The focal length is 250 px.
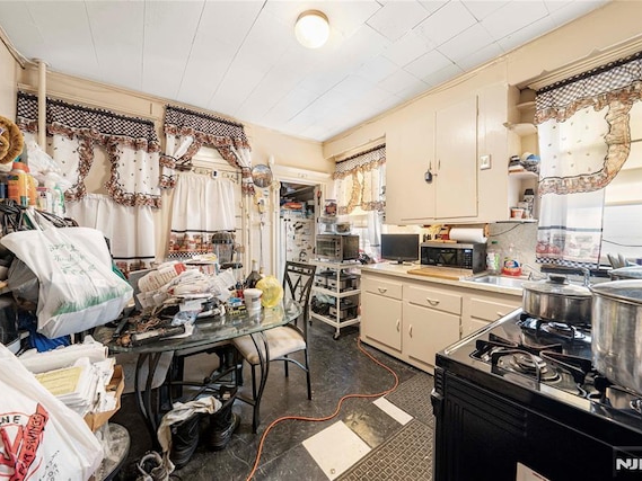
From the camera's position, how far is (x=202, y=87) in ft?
8.09

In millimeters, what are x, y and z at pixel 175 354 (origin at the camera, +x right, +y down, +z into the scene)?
(-928, 729, 1622)

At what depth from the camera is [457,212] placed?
228cm

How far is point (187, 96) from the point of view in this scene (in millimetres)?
2636

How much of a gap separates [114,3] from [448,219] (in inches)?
114

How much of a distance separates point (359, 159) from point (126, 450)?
3421 millimetres

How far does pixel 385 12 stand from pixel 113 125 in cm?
258

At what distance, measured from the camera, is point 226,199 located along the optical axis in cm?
308

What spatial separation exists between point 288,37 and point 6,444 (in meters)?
2.33

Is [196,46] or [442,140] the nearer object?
[196,46]

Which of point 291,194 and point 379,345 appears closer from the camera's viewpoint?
point 379,345

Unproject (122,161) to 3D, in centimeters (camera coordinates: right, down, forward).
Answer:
(-193, -77, 247)

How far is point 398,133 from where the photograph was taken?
274cm

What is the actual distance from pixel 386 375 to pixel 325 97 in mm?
2769

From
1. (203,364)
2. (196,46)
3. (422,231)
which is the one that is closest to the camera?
(196,46)

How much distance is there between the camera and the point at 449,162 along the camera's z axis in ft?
7.66

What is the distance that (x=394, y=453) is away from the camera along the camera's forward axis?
4.64ft

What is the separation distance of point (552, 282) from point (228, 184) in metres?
3.08

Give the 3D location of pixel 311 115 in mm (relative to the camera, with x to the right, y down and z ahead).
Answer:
(-101, -1502, 3017)

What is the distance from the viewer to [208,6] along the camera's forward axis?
1.58 metres

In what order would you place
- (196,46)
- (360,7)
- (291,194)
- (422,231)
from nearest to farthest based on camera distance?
(360,7) < (196,46) < (422,231) < (291,194)

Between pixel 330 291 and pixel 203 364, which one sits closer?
pixel 203 364

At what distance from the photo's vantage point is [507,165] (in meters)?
1.98
